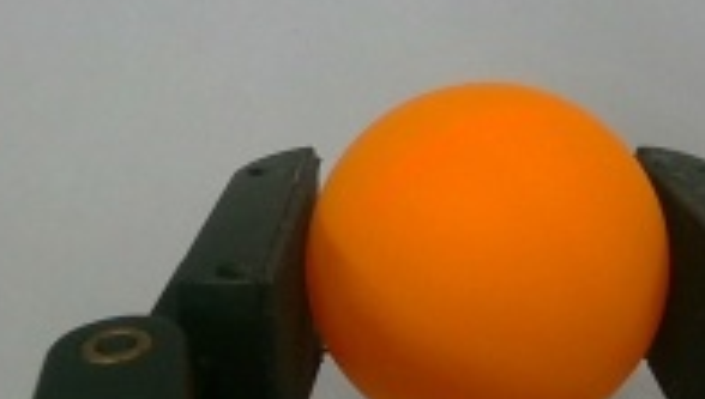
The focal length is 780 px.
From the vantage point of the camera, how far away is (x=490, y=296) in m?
0.076

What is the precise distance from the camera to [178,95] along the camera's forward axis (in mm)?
182

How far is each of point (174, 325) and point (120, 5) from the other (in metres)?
0.141

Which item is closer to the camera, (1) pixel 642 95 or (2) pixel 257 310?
(2) pixel 257 310

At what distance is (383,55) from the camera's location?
174mm

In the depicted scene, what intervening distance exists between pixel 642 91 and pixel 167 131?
4.03 inches

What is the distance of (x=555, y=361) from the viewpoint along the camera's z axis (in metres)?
0.077

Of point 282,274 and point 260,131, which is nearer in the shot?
point 282,274

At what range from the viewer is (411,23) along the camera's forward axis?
176mm

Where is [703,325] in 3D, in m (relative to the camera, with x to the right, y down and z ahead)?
(0.037, 0.013, 0.079)

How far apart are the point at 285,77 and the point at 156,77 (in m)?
0.031

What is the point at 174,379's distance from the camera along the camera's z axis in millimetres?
69

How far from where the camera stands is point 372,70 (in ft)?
0.567

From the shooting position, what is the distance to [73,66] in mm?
193

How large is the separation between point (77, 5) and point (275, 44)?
55 millimetres

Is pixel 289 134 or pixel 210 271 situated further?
pixel 289 134

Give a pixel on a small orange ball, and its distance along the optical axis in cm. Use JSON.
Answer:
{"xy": [487, 264], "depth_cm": 7.6}

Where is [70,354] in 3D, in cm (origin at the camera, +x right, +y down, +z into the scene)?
(-2.5, 1.4, 7.3)
